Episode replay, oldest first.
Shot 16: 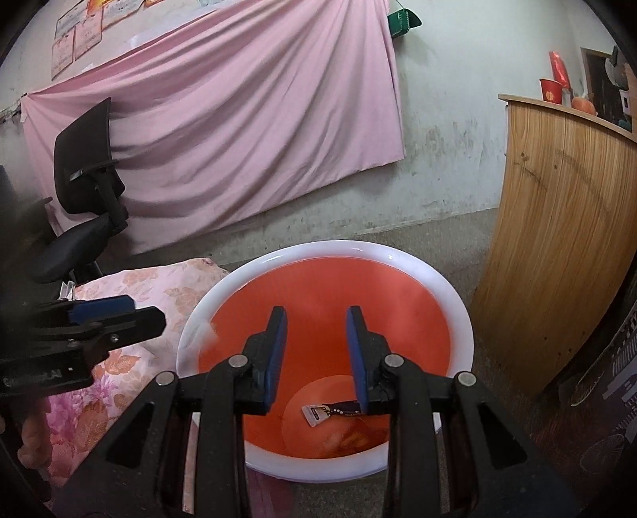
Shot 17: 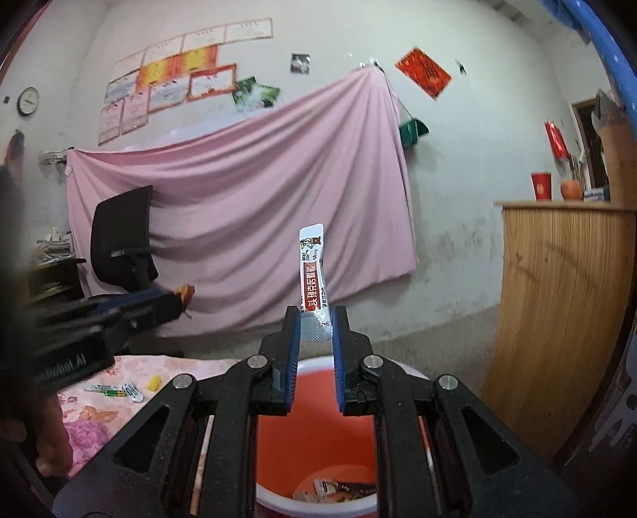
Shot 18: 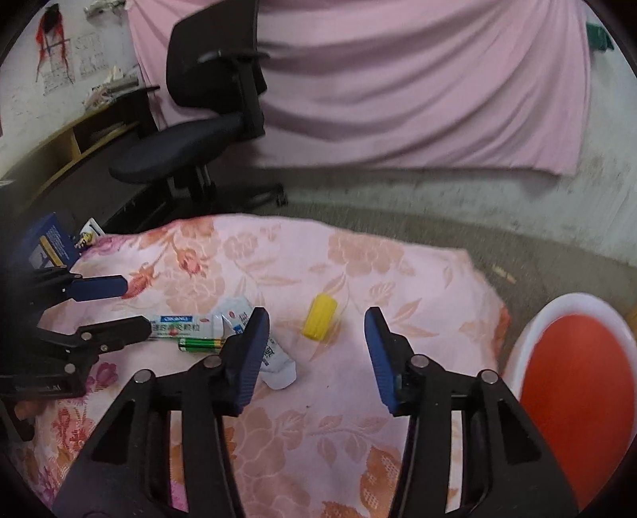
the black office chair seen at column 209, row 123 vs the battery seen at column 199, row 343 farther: the black office chair
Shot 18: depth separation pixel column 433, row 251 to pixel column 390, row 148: 57.1 cm
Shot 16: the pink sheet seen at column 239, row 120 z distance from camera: 83.1 cm
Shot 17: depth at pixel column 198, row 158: 97.4 cm
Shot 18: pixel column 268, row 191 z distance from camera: 107.3 cm
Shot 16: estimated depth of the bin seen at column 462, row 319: 17.8 cm
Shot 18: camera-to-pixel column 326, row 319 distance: 15.5 cm
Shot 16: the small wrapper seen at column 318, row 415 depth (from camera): 35.9 cm
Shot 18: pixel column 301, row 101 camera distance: 74.0 cm
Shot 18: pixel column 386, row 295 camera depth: 16.8 cm
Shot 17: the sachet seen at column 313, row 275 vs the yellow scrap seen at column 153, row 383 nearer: the sachet
